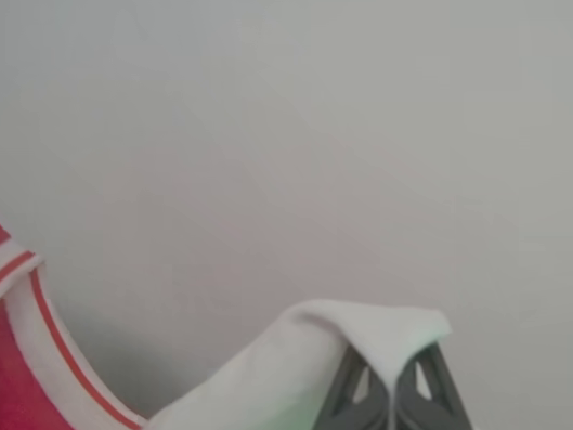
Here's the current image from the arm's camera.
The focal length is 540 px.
If I'm looking through this camera, how far away is point x=466, y=29 in centimeters?

28.2

distance camera point x=508, y=132
Answer in centimeters.

28.8

I'd like the distance from the camera to point x=558, y=125. Answer in centimeters.

27.2

Camera-to-point x=521, y=12 range in centimeters?

26.4

